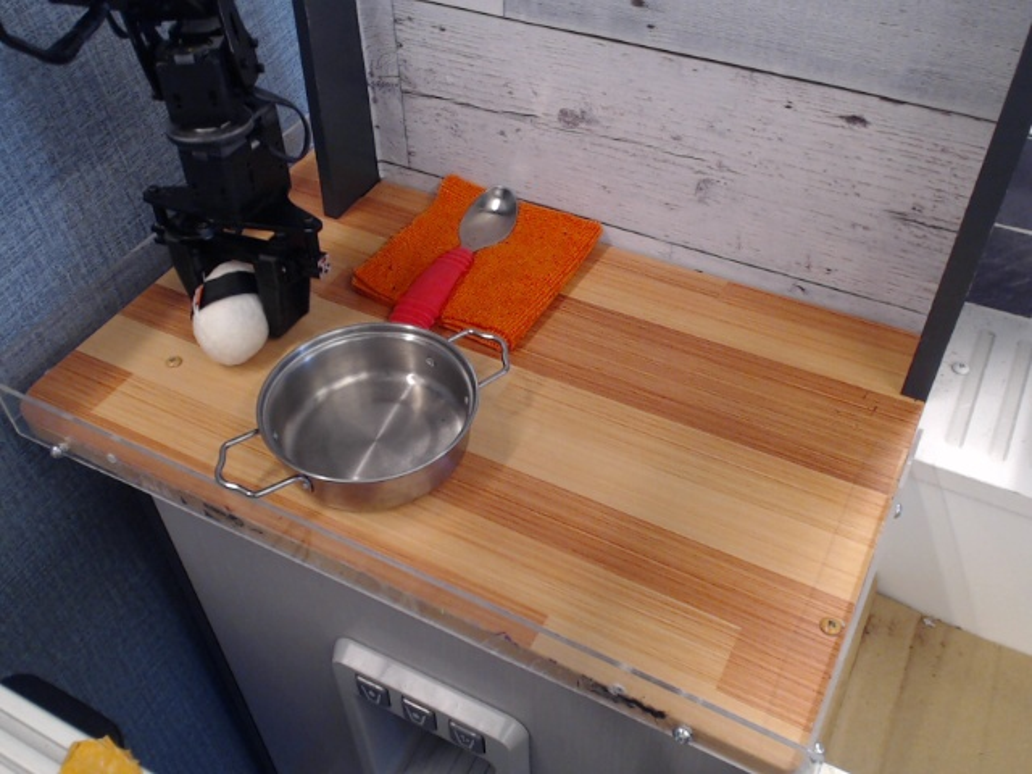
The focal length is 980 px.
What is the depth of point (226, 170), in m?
0.453
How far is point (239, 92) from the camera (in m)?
0.446
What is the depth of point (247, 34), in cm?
44.5
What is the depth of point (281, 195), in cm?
48.8
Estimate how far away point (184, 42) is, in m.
0.436
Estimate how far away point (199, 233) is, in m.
0.498
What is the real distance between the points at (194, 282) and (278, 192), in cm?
6.5
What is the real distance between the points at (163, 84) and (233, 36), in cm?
3.9
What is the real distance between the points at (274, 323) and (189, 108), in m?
0.113
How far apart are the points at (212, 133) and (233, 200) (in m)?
0.034
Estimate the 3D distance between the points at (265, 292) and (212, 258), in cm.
5.1
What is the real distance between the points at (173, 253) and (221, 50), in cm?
11.3
